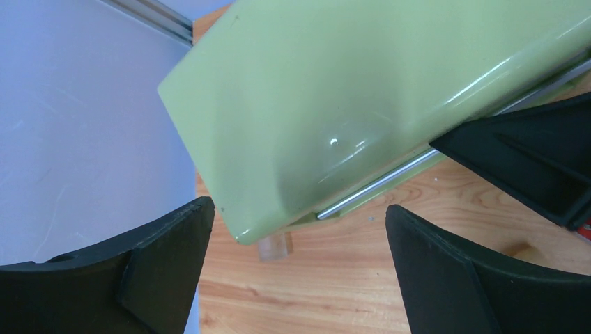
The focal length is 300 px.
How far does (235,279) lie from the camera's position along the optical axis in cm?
43.8

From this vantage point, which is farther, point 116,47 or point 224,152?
point 116,47

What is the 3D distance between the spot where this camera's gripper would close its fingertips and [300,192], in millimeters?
40

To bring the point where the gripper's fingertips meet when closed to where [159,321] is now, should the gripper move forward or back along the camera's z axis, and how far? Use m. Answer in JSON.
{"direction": "back", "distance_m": 0.054}

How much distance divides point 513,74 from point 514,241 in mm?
205

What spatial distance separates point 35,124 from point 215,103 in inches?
11.33

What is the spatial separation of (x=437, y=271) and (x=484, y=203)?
241mm

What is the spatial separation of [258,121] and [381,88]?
80mm

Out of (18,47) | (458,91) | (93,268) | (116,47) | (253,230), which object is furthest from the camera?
(116,47)

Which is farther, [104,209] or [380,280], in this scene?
[104,209]

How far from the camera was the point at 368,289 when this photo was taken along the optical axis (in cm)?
34.2

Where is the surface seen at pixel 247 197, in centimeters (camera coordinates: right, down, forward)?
(-3.6, 1.9, 20.5)

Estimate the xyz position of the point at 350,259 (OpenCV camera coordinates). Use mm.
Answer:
(58, 106, 355)

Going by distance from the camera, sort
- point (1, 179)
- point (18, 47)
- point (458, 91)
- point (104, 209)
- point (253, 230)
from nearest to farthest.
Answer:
point (458, 91) < point (253, 230) < point (1, 179) < point (18, 47) < point (104, 209)

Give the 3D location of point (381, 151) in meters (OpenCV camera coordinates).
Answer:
(0.045, -0.010, 0.167)

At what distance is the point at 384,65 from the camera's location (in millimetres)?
161

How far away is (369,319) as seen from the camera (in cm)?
33.9

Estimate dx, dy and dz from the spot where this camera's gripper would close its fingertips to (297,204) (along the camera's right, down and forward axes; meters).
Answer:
(-0.002, 0.004, 0.042)

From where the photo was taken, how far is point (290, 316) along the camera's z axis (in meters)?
0.390

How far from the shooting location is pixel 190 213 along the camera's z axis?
0.395ft

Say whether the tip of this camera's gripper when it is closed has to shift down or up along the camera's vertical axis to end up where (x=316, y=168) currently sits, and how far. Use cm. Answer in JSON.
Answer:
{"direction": "up", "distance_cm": 1.9}

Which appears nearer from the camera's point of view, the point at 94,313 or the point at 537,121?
the point at 94,313

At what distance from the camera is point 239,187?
0.206 metres

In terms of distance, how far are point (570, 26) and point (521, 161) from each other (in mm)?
66

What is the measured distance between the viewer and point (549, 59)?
0.439ft

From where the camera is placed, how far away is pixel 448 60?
148 mm

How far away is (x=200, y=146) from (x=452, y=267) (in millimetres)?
181
